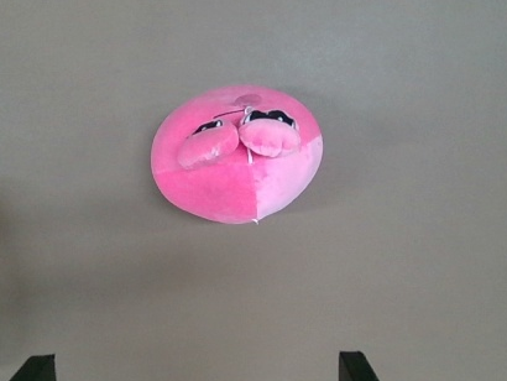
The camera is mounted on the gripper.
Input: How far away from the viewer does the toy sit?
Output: About 44.8 cm
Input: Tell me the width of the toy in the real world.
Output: About 18.2 cm
